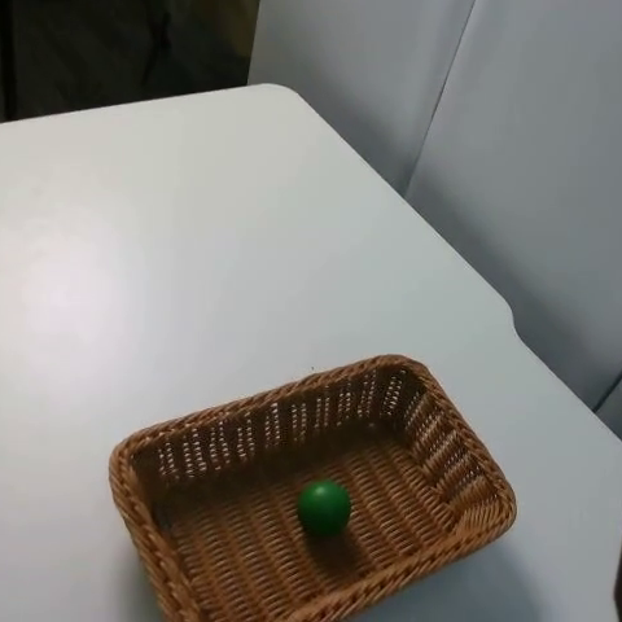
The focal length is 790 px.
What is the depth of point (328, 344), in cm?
81.0
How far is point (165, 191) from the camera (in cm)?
89.3
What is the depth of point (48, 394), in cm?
67.9
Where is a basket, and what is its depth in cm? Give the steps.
Position in the image: (480, 465)
Edge pixels: (141, 557), (484, 447)
Span in pixels = sqrt((484 - 141)^2 + (557 - 447)^2) = 360 px
True span: about 29.7 cm
Distance = focal length * true span / span in pixels = 790 * 29.7 / 360 = 65.2 cm
